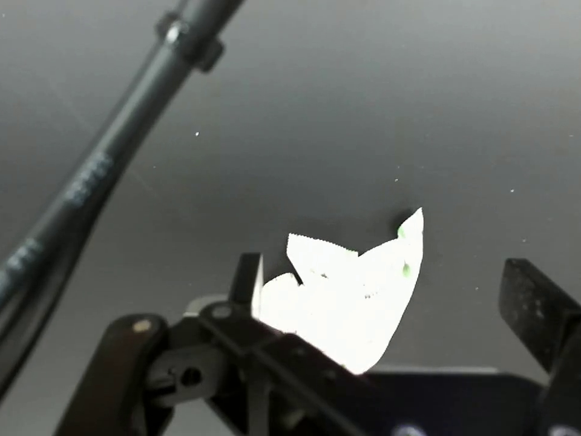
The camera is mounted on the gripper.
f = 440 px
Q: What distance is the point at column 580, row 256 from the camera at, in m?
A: The camera is separated from the point at column 580, row 256 by 0.477 m.
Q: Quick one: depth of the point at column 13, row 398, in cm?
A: Measured from the camera, the point at column 13, row 398 is 52.9 cm away.
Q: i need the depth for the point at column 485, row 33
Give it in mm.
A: The point at column 485, row 33 sits 397 mm from the camera.
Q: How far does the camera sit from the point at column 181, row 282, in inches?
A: From the lens, the point at column 181, row 282 is about 18.8 in away.
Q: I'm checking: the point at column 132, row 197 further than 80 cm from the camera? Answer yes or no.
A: No
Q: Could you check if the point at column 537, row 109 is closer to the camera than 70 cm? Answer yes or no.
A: Yes
